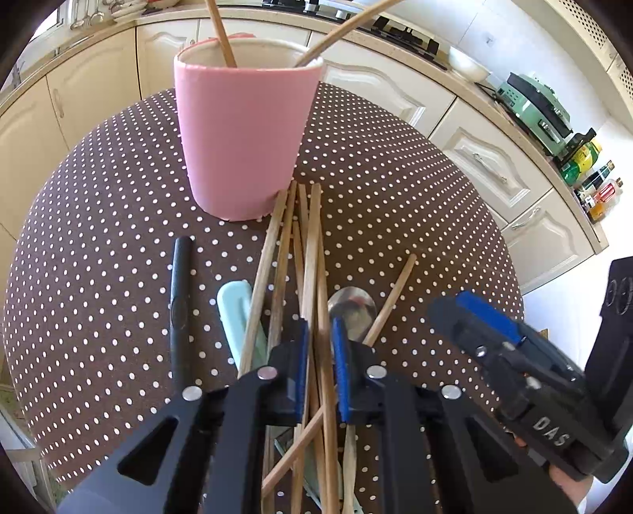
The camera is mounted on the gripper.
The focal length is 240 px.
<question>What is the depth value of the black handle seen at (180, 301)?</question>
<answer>4.9 inches</answer>
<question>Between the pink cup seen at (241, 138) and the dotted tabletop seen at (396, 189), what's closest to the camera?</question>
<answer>The pink cup</answer>
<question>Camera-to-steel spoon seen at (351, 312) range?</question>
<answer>5.6 inches</answer>
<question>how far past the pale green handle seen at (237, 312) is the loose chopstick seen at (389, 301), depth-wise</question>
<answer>1.2 inches</answer>
